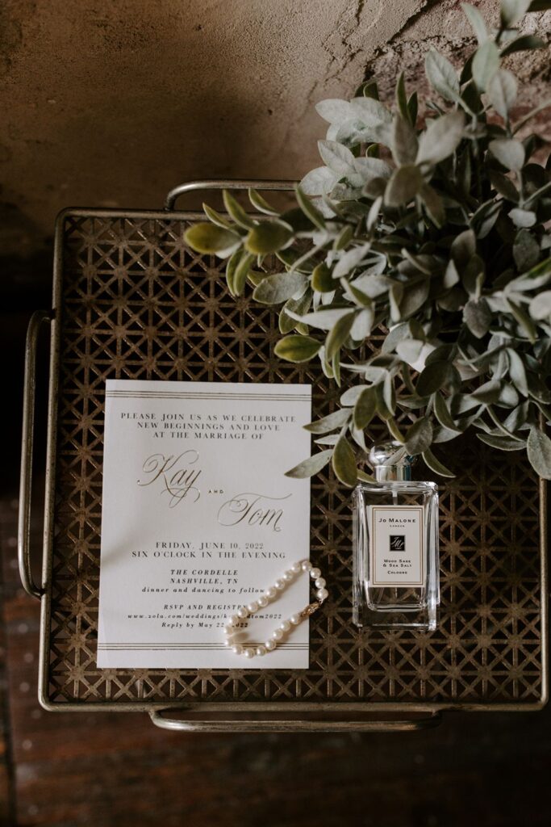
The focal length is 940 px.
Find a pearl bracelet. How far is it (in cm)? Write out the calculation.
Position in the image: (265, 603)
Edge pixels: (231, 649), (320, 572)
Size in the image = √((320 − 231)² + (649 − 572)²) = 118 px
True size ≈ 7.4 cm
Depth = focal length × true size / size in the image = 940 × 7.4 / 118 = 58.9 cm
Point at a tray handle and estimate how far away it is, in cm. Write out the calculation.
Position in the image: (296, 724)
Edge pixels: (149, 717), (440, 722)
Size in the image = √((440 − 149)² + (722 − 717)²) = 291 px
True size ≈ 17.4 cm
Depth = focal length × true size / size in the image = 940 × 17.4 / 291 = 56.2 cm
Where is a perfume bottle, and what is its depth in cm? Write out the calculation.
Position in the image: (396, 545)
Edge pixels: (392, 442), (398, 627)
Size in the image = √((398 − 392)² + (627 − 442)²) = 185 px
True size ≈ 11.3 cm
Depth = focal length × true size / size in the image = 940 × 11.3 / 185 = 57.4 cm
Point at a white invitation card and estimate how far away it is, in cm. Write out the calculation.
Position in the image: (202, 521)
Edge pixels: (184, 667), (216, 382)
Size in the image = √((216 − 184)² + (667 − 382)²) = 287 px
True size ≈ 17.9 cm
Depth = focal length × true size / size in the image = 940 × 17.9 / 287 = 58.6 cm
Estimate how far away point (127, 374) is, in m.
0.593
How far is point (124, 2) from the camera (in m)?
0.556
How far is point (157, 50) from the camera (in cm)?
58.1
